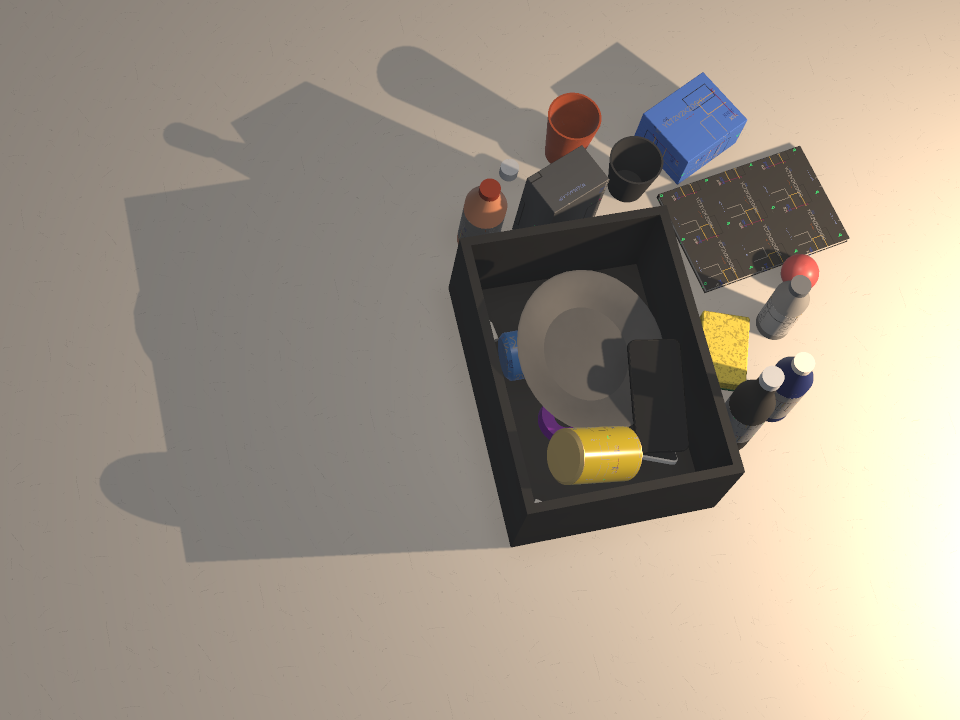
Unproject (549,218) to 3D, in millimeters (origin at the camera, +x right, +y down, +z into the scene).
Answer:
(98, -200, 2296)

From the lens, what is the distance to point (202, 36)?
8.202 feet

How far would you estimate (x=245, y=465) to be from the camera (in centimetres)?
226.2

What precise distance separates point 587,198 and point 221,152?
1.833 feet

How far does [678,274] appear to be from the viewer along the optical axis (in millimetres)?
2253

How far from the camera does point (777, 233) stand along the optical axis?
247.3 cm

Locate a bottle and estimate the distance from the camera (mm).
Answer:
(483, 210), 2294 mm

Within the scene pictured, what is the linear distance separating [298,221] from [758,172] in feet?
2.330

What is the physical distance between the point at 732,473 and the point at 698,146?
0.550 metres

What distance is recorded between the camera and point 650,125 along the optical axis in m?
2.455

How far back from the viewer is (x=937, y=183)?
2.550m

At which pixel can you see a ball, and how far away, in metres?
(800, 268), 2.407 metres

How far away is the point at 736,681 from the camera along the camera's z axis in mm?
2228

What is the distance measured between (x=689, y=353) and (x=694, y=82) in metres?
0.470

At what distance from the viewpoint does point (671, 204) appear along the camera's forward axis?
8.107ft

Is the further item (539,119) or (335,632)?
(539,119)

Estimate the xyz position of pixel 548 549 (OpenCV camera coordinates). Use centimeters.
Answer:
(9.5, 26.4, 226.7)

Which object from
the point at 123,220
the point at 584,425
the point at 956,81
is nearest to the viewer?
the point at 584,425

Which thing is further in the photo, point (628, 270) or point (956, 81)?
point (956, 81)
